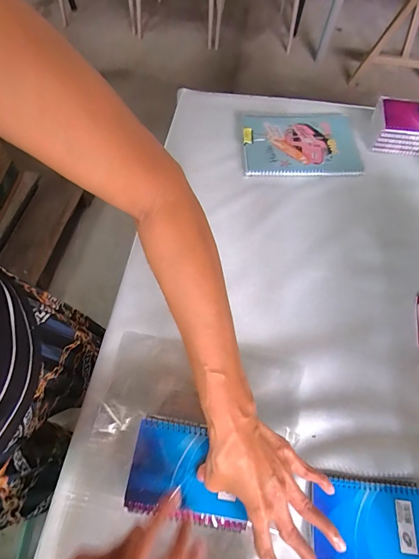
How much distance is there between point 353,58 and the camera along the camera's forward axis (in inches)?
90.71

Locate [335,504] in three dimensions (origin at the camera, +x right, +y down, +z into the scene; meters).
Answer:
(0.148, 0.264, 0.397)

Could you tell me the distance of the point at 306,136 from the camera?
672 millimetres

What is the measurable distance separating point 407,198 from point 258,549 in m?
0.597

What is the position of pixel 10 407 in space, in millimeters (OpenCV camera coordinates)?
(-191, 123, 326)

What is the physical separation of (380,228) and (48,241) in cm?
134.8

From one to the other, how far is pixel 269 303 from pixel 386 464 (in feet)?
0.820

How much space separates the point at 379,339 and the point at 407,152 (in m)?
0.404

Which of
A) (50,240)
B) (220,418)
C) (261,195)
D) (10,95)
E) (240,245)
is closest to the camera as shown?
(10,95)

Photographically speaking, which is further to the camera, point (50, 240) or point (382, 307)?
point (50, 240)

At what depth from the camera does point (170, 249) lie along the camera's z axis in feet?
0.960

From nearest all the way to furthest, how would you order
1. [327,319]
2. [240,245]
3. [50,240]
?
[327,319]
[240,245]
[50,240]

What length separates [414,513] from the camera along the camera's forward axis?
0.398m

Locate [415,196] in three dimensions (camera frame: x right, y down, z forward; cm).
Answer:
(38.1, -15.4, 62.6)

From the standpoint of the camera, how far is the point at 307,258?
21.65 inches

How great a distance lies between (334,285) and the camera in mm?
525

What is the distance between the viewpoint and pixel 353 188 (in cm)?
62.7

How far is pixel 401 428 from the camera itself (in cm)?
44.7

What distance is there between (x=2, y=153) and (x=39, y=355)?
55.21 inches

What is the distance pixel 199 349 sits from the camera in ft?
0.982

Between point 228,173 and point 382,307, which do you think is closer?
point 382,307

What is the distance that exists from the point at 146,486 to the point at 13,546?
1091mm

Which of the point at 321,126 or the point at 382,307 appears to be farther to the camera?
the point at 321,126
